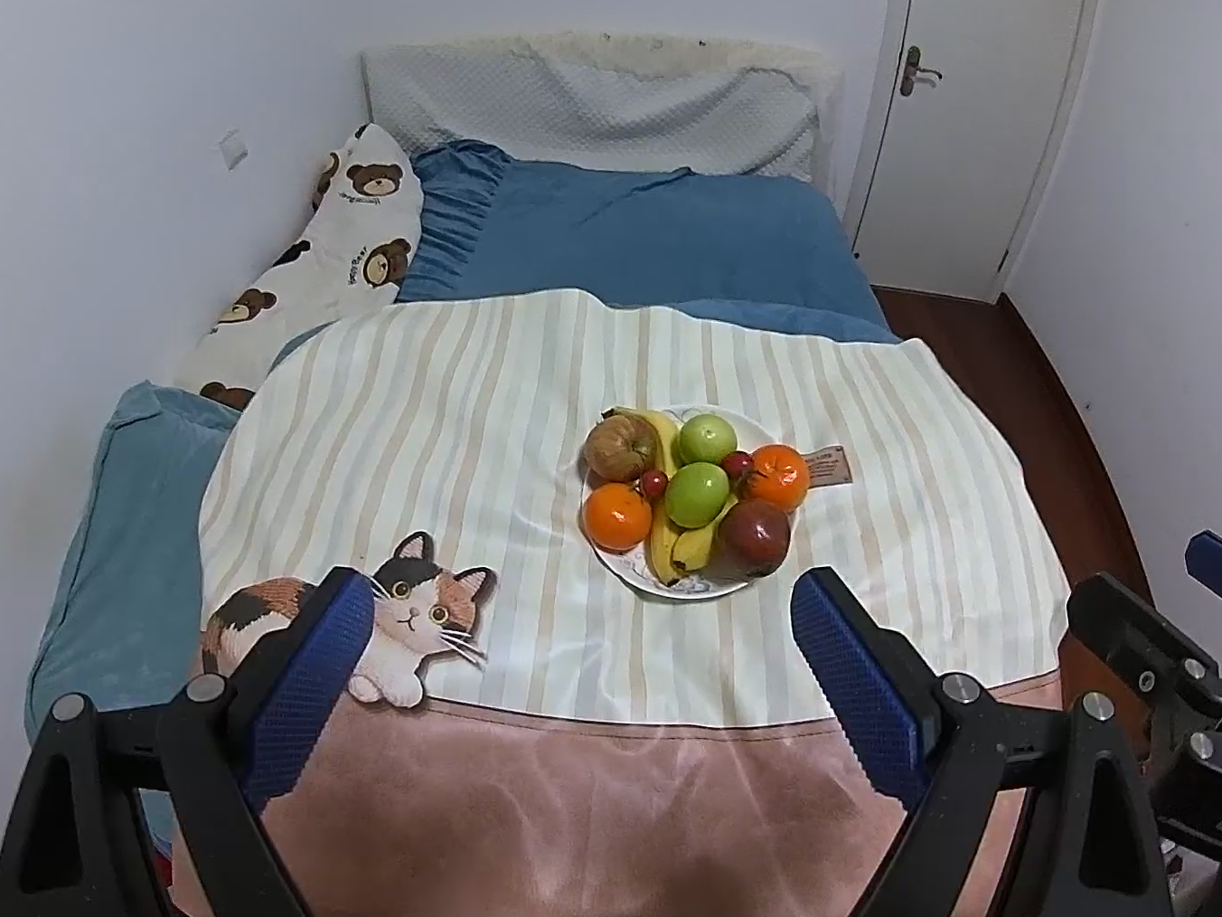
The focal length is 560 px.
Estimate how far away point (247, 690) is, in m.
0.068
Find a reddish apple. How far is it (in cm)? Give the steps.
Position in the image: (620, 446)
Endpoints: (586, 467), (655, 428)
Apparent span = √((655 - 586)² + (467 - 428)²) = 79 px
Real span ≈ 7.1 cm
Distance from the camera = focal length · real span / apparent span = 560 · 7.1 / 79 = 50.3 cm
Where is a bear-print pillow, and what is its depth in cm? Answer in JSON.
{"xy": [332, 252], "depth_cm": 119.4}
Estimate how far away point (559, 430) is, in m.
0.546
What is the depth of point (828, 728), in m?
0.358
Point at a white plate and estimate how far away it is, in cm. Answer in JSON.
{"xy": [684, 587], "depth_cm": 46.0}
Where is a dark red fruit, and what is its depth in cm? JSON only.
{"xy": [756, 537], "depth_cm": 41.3}
